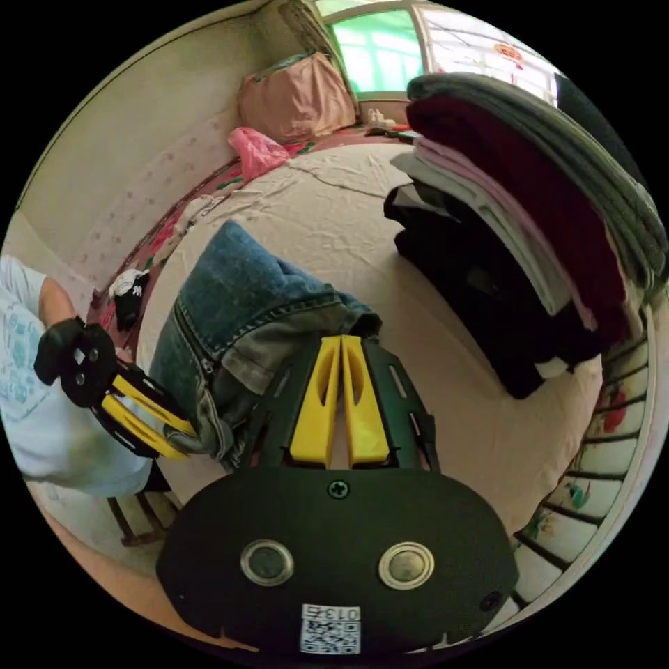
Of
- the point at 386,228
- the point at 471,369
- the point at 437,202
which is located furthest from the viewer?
the point at 386,228

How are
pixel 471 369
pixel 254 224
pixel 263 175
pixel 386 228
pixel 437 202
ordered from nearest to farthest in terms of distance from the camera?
pixel 437 202
pixel 471 369
pixel 386 228
pixel 254 224
pixel 263 175

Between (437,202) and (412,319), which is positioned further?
(412,319)

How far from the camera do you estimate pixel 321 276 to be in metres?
0.332

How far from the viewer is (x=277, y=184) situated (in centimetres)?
53.5

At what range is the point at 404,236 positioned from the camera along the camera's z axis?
279mm

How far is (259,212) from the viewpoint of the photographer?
1.562 ft

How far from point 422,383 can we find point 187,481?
0.443m

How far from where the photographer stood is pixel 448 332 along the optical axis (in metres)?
0.250

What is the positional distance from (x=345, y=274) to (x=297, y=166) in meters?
0.630

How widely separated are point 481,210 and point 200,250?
68.3cm

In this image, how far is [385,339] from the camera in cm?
26.7

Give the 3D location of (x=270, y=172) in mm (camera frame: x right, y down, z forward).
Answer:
(-264, -702, 609)

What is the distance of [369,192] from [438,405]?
0.492 m

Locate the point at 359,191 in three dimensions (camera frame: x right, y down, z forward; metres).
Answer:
(0.065, -0.386, 0.415)

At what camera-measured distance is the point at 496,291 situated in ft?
0.588

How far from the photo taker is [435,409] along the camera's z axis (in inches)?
8.65

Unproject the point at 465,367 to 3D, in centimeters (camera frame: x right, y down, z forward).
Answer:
(17.7, 3.5, 22.8)

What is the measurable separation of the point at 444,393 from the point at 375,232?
0.312 m

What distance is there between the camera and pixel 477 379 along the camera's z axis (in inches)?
8.58

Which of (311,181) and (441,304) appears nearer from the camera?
(441,304)

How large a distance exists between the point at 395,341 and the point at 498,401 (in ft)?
0.558

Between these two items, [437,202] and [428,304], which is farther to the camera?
[428,304]
